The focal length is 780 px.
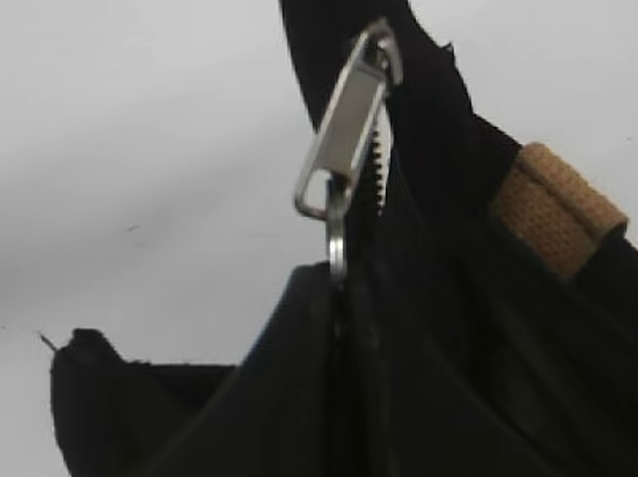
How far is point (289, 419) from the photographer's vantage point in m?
0.080

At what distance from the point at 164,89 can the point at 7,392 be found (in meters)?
0.176

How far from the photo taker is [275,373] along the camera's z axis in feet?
0.291

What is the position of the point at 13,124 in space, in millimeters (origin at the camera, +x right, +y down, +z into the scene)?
(-164, -62, 425)

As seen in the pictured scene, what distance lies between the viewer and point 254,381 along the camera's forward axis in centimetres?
8.7

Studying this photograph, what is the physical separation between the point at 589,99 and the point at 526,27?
2.41 inches

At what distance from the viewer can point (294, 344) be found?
9.4 centimetres

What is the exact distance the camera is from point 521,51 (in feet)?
1.459

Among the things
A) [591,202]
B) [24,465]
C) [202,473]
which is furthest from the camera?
[24,465]

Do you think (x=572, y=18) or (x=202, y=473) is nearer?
(x=202, y=473)

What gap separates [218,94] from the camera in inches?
16.96

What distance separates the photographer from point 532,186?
0.160 metres

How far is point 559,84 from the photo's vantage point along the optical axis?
43.1cm

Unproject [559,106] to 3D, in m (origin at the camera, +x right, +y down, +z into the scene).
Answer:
(0.134, -0.073, 0.425)

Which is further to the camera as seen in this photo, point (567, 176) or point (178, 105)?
point (178, 105)

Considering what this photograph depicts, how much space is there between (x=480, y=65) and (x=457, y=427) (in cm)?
39.0

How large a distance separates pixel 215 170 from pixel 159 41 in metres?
0.097

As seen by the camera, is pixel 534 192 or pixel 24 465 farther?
pixel 24 465

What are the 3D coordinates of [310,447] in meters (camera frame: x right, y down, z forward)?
(-0.001, 0.019, 0.075)

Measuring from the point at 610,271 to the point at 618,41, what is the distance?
0.331 meters

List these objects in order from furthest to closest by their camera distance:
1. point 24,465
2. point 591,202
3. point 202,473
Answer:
point 24,465 → point 591,202 → point 202,473

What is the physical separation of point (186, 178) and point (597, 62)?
0.242 m

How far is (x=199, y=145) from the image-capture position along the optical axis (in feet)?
1.368
